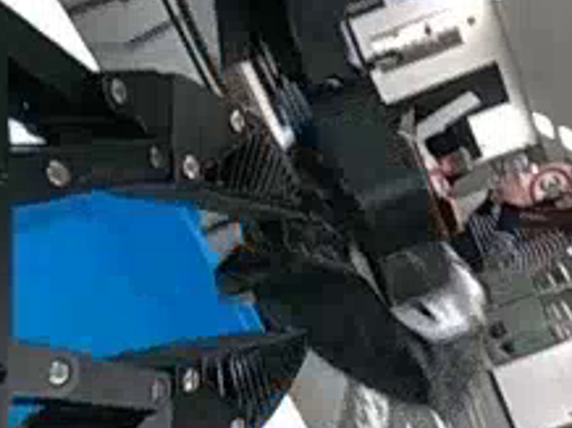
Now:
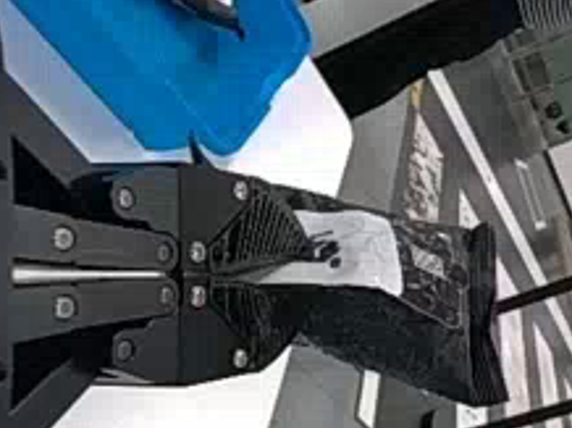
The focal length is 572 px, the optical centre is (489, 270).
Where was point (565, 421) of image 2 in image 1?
out of view
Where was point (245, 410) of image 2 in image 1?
out of view
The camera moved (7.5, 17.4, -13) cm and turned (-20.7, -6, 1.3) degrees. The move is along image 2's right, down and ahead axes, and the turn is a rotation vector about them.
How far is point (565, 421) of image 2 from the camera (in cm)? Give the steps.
Same point in image 1: out of view, so can't triangulate
Estimated depth ≈ 562.1 cm
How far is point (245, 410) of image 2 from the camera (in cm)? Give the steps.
Same point in image 1: out of view, so can't triangulate
Estimated depth ≈ 49.2 cm
